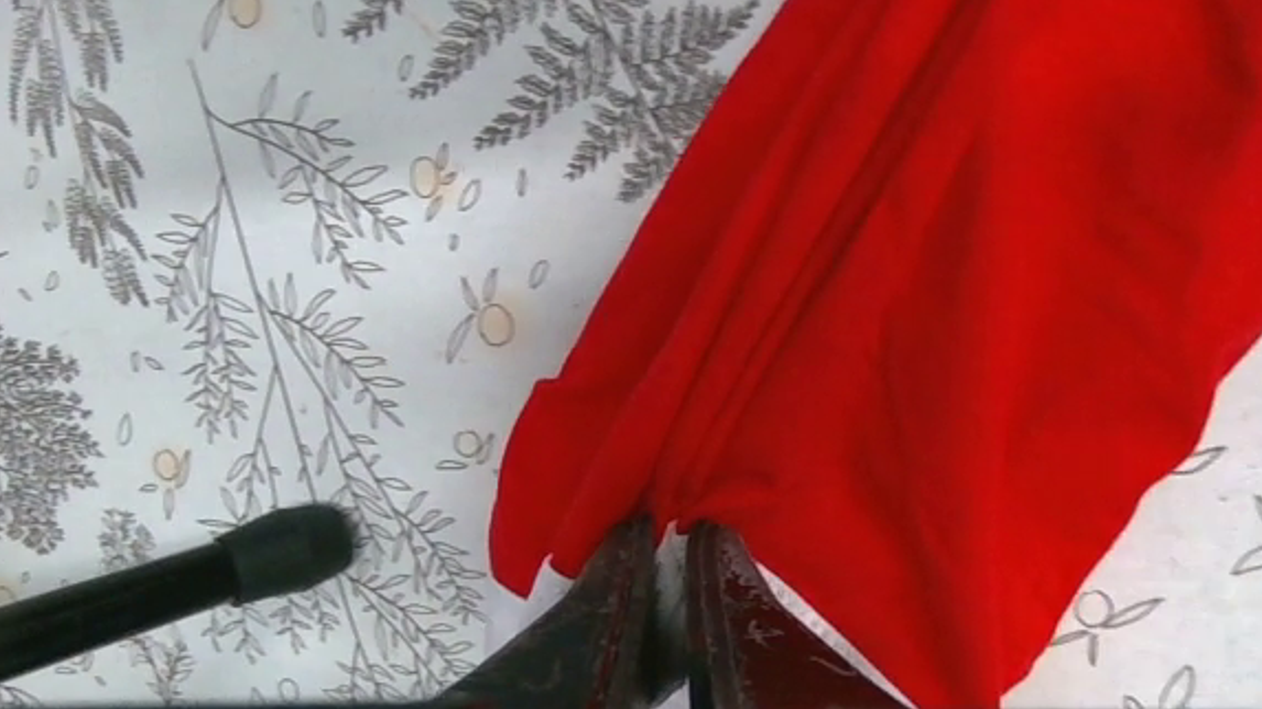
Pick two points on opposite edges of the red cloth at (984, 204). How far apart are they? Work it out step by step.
Physical size ≈ 9.7 cm
Edge pixels: (756, 47), (1226, 371)
Size in pixels = √((1226 - 756)² + (371 - 47)²) = 571 px
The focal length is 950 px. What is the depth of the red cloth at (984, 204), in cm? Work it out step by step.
Distance = focal length × physical size / size in pixels = 950 × 9.7 / 571 = 16.1 cm
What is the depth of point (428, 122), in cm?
19.4
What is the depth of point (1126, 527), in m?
0.166
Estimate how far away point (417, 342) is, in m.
0.203
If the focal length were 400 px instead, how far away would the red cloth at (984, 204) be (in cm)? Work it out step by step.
Distance = focal length × physical size / size in pixels = 400 × 9.7 / 571 = 6.8 cm
